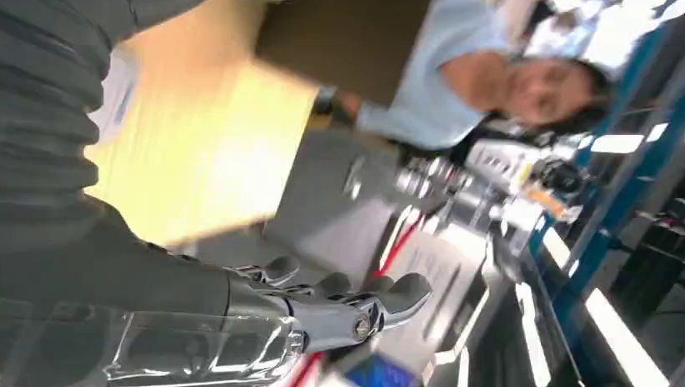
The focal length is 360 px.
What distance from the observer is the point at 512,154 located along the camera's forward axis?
5.999 feet

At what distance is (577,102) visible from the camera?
74.3cm

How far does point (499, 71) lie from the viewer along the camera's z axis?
851 millimetres

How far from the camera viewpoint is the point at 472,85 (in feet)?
2.92

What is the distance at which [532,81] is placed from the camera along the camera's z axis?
0.77 metres

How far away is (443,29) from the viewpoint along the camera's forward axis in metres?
0.86

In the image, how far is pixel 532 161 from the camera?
1.85 m

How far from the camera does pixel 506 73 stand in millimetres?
837

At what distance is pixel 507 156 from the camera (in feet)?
6.03
